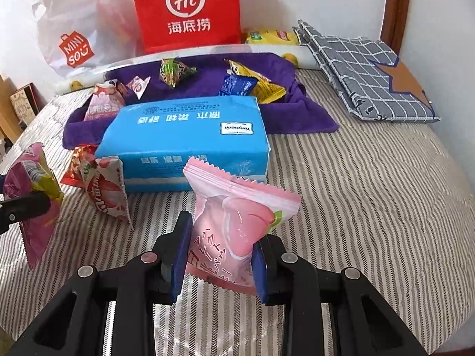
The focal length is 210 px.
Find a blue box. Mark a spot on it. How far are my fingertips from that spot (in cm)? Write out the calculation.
Where the fingertips would meet: pixel (221, 222), depth ≈ 12.9 cm
Blue box: pixel (154, 138), depth ≈ 17.3 cm
Ahead = object depth − fingertip depth = 17.3 − 12.9 = 4.4 cm
Right of the fingertips ≈ -5.6 cm
Down from the fingertips ≈ -5.8 cm
Distance = √(ahead² + right² + down²) = √(4.4² + (-5.6)² + (-5.8)²) = 9.2 cm
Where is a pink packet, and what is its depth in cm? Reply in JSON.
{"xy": [236, 211], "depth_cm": 9.3}
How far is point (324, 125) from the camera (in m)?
0.25
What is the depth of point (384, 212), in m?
0.17
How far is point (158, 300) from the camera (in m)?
0.06
